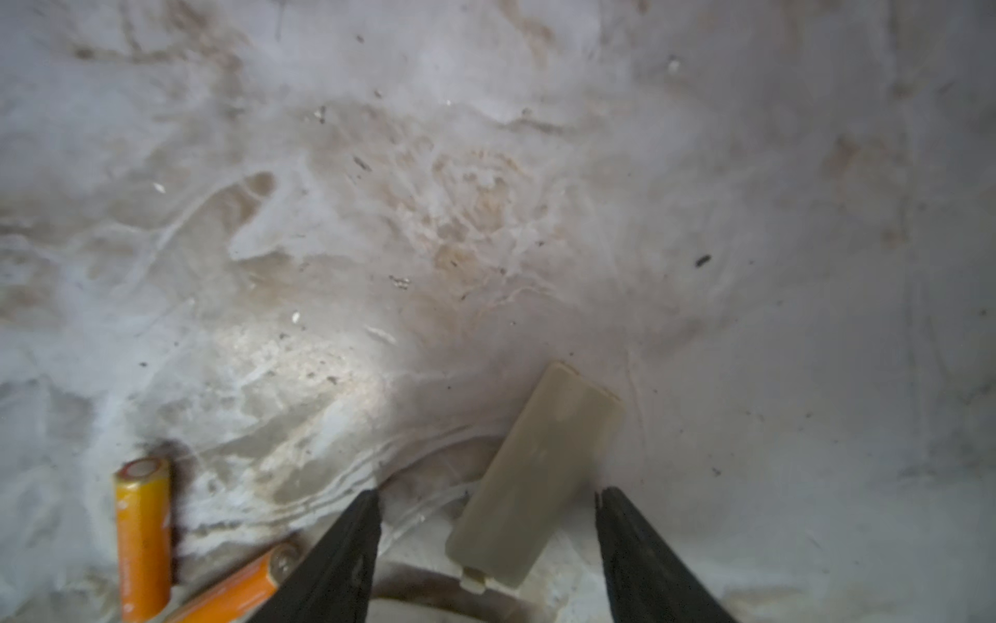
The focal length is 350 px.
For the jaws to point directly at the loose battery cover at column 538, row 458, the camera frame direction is up.
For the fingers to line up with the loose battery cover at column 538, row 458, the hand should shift 1.4 centimeters to the right.
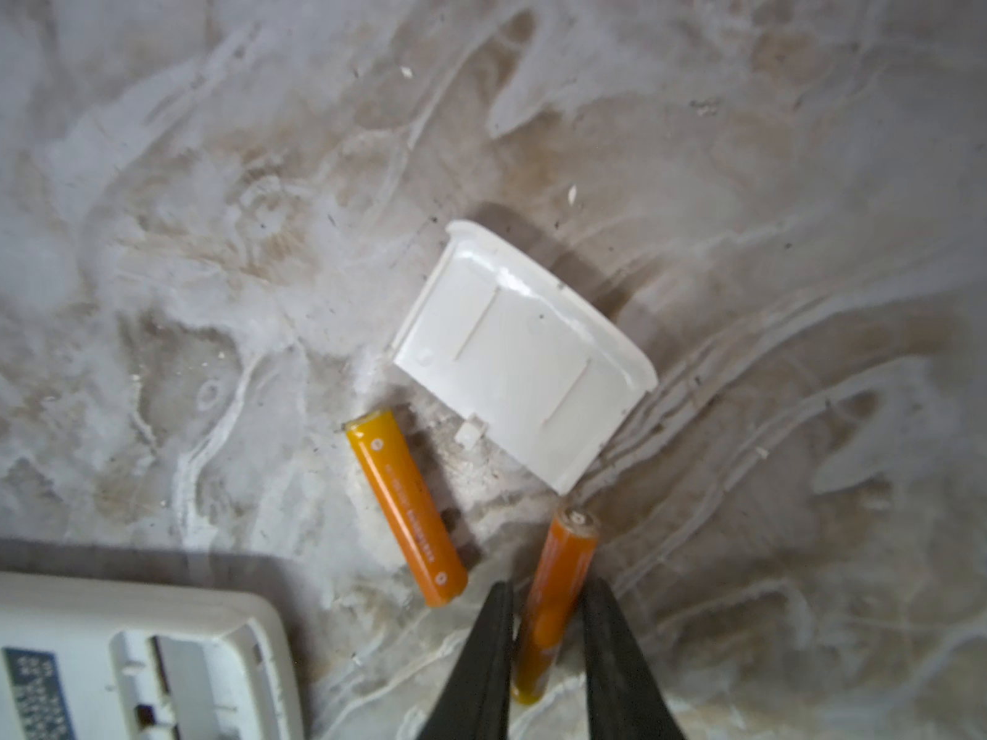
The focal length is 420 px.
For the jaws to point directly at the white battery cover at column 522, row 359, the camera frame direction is up.
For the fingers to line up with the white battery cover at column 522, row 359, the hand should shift 0.4 centimeters to the left.
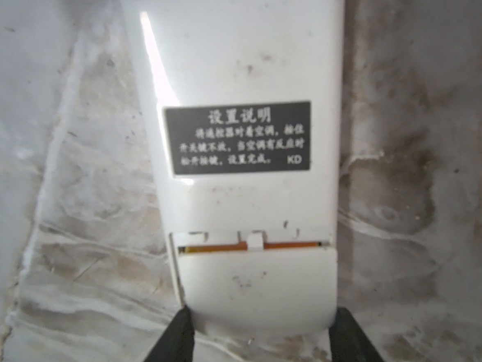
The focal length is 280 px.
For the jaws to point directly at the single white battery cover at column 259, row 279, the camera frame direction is up.
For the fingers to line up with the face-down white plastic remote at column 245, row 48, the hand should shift 0.3 centimeters to the left.
